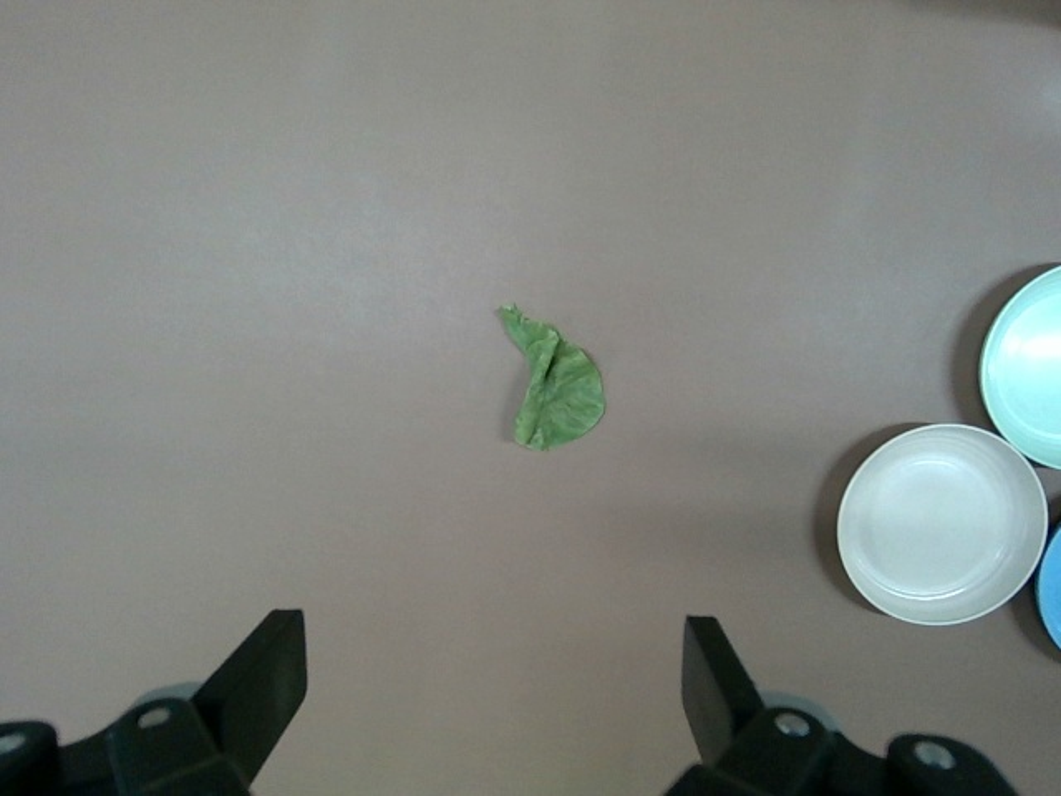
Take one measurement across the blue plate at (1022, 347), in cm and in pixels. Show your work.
Actual span ≈ 15.0 cm
Opposite edges: (1020, 291), (1020, 450)
Span in the image = 450 − 291 = 159 px
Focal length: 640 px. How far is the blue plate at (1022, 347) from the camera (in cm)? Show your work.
Distance = focal length × actual span ÷ span in the image = 640 × 15.0 ÷ 159 = 60.4 cm
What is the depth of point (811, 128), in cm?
60.3
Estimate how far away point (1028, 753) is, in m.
0.656
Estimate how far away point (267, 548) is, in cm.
66.3
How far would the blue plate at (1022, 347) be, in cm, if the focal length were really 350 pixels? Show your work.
Distance = focal length × actual span ÷ span in the image = 350 × 15.0 ÷ 159 = 33.0 cm
